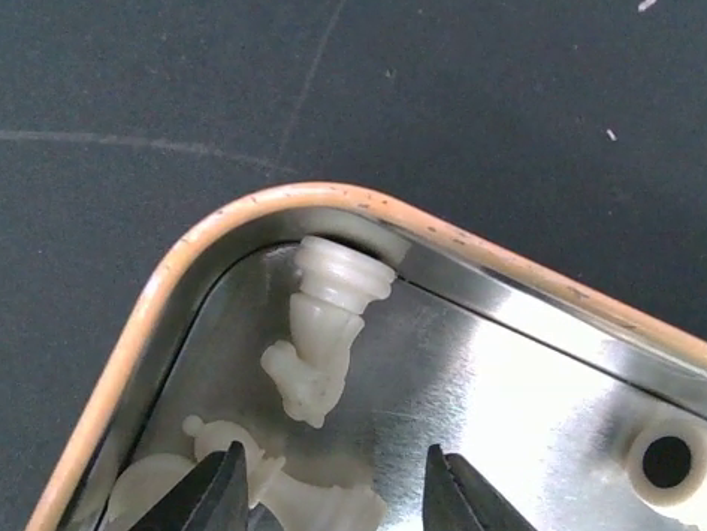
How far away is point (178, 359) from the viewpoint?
10.7 cm

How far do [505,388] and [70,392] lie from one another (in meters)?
0.084

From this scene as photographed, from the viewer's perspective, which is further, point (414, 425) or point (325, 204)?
point (414, 425)

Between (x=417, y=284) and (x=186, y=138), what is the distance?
0.176ft

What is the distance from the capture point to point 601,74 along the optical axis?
12.9cm

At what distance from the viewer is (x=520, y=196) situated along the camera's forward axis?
12.4cm

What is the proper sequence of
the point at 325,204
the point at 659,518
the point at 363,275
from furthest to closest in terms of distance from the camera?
the point at 659,518
the point at 363,275
the point at 325,204

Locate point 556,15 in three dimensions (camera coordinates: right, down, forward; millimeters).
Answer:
(44, -54, 128)

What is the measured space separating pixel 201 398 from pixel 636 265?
0.094 m

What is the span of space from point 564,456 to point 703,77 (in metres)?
0.089

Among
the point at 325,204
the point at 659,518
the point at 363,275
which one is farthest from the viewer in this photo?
the point at 659,518

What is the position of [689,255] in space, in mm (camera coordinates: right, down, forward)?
(73, -2, 128)

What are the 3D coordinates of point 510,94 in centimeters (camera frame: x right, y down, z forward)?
(3.3, -3.6, 12.5)

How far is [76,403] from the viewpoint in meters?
0.107

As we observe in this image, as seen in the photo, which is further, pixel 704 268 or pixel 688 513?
pixel 704 268

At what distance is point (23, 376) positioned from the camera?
0.106 meters

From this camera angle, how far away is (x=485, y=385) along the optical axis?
0.116 meters

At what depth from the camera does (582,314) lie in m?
0.067

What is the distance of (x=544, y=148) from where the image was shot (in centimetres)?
12.5

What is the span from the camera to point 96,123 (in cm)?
11.2

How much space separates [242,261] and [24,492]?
59 mm

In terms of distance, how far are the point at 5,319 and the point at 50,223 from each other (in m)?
0.020

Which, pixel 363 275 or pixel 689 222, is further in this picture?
pixel 689 222
